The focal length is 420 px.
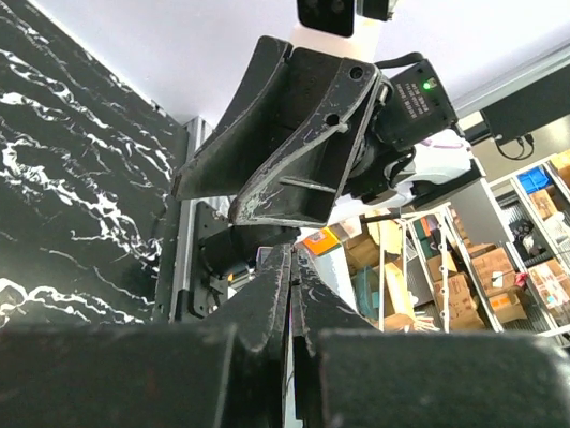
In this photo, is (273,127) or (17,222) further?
(17,222)

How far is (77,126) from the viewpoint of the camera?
1.743ft

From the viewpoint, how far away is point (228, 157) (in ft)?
0.780

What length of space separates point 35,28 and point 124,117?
155 millimetres

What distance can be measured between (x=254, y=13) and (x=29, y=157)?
407 millimetres

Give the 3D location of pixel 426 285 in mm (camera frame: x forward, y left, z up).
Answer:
(3465, -1183, -597)

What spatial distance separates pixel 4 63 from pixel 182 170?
40.7 centimetres

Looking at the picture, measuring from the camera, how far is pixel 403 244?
312.2cm

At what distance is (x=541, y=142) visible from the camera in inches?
143.45

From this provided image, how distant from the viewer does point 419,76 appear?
0.304 m

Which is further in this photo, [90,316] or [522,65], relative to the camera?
[522,65]

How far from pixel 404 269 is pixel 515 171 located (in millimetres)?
1555

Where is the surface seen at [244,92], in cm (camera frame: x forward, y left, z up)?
(24.9, 2.4, 7.3)

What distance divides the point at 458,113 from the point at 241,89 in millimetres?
700

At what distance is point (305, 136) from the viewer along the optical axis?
21.8cm

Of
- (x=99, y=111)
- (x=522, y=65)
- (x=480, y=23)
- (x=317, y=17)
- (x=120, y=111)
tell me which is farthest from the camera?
(x=522, y=65)

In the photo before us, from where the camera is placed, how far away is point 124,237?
1.705 feet

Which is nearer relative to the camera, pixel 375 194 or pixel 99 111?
pixel 375 194

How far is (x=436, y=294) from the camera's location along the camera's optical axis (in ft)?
11.080

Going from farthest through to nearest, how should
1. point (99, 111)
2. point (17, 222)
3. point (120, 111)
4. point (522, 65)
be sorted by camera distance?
1. point (522, 65)
2. point (120, 111)
3. point (99, 111)
4. point (17, 222)

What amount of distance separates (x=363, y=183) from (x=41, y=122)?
14.90 inches

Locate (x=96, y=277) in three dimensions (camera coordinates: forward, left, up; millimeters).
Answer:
(460, 205, -69)

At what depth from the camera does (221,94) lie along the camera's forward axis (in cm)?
78.4
